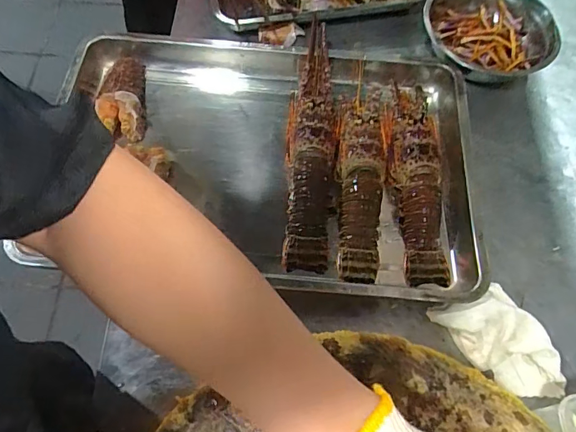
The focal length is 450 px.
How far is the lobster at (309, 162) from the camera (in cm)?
64.3
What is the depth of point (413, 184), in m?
0.591
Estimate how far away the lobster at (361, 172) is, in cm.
62.5
